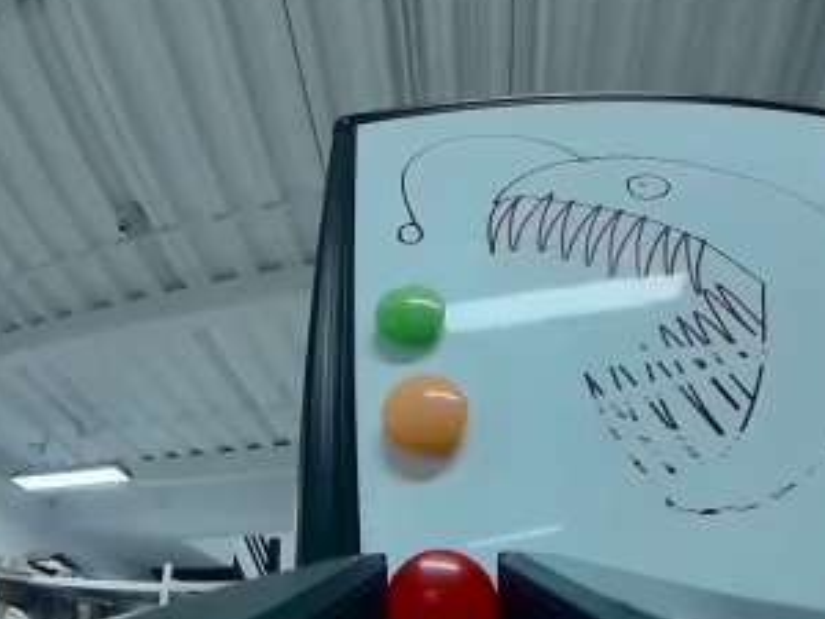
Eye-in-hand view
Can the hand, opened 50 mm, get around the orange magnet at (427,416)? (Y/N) Y
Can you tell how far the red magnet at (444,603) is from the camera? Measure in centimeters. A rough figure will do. 10 cm
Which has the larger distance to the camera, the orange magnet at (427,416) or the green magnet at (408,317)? the green magnet
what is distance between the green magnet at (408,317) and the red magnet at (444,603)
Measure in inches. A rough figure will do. 4 in
